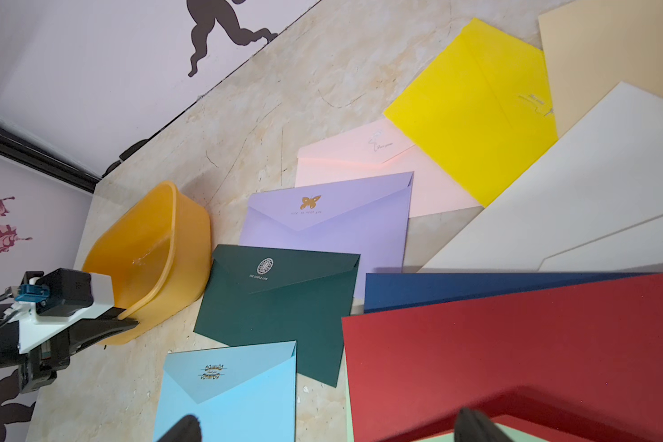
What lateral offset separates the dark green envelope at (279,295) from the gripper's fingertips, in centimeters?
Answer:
left: 5.7 cm
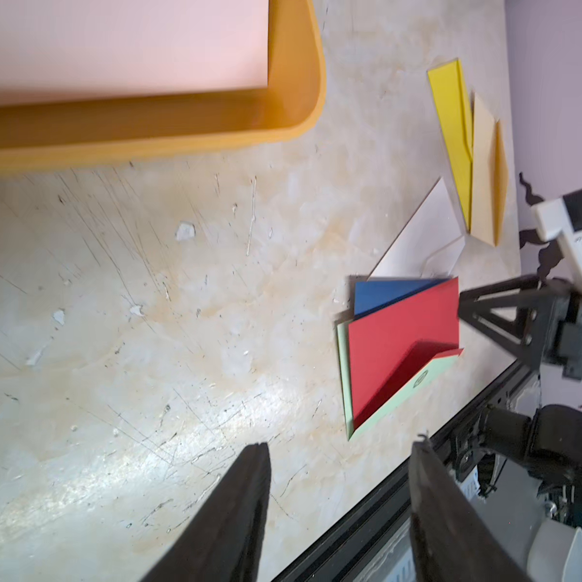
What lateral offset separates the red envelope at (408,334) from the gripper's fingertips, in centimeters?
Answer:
right: 8.8 cm
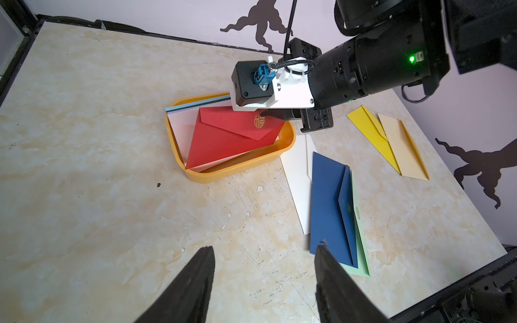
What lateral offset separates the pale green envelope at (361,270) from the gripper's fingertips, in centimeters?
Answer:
right: 20.1 cm
